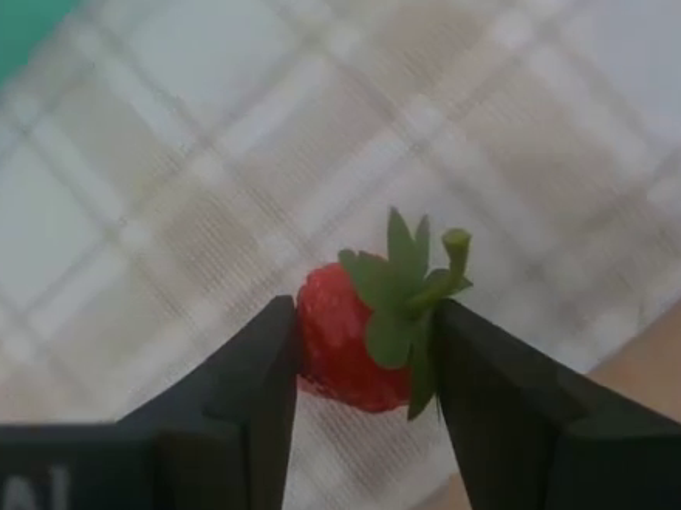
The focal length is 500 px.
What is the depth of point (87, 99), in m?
0.14
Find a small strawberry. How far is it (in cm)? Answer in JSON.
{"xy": [367, 297], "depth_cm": 10.1}
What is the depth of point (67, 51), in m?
0.14
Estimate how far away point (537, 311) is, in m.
0.12
